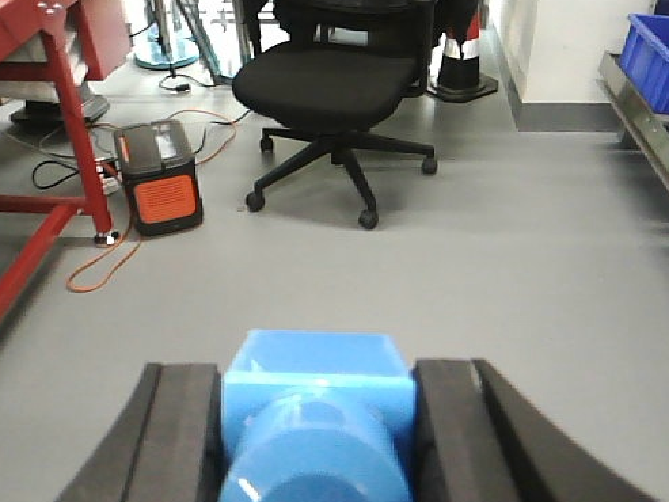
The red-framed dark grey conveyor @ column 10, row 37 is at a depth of 1.4 m.
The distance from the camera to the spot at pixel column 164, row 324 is 1.7 m.
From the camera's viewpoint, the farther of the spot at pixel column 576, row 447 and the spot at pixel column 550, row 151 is the spot at pixel column 550, row 151.
